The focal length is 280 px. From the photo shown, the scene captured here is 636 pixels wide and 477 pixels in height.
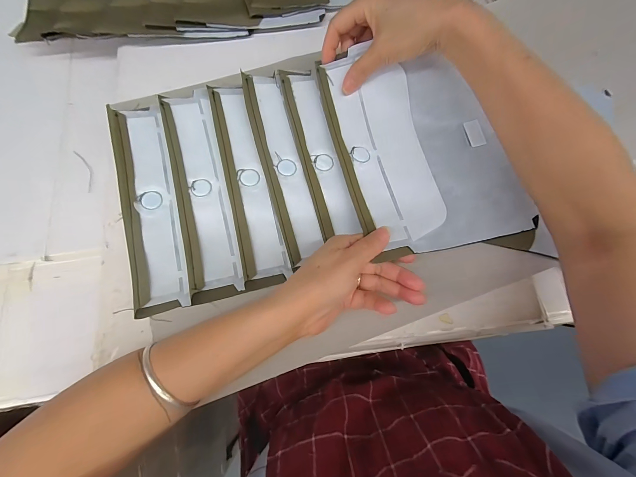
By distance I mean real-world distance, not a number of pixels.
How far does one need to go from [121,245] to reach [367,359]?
1.178 ft

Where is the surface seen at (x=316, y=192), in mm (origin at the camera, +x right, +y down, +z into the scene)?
(-2, -52, 321)

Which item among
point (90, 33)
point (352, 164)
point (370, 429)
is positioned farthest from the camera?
point (90, 33)

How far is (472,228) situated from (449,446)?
20.5 cm

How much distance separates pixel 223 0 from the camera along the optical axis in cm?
40.7

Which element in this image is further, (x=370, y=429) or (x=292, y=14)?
(x=292, y=14)

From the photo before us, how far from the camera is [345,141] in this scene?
330 millimetres

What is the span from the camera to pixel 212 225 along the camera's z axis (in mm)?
315

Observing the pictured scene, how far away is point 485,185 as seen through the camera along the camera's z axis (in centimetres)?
32.6

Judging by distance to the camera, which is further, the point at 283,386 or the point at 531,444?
the point at 283,386

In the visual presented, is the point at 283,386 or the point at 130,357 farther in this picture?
the point at 283,386

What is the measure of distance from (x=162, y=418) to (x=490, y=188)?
15.05 inches

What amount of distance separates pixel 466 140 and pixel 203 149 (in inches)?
12.32

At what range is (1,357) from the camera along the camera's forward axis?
0.303 meters

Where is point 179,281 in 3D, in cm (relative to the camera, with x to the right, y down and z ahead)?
(-14.6, 4.5, 29.8)

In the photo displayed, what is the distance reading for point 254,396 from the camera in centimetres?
47.1

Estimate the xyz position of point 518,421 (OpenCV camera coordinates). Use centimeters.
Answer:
(15.7, 14.3, 22.2)

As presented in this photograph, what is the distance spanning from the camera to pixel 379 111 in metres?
0.338

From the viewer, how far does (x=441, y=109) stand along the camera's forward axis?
33.7 cm

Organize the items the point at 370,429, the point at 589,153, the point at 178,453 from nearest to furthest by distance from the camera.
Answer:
the point at 589,153, the point at 370,429, the point at 178,453

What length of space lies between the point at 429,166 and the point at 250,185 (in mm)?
207

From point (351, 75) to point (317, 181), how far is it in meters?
0.126

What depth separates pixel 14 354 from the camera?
0.304 m
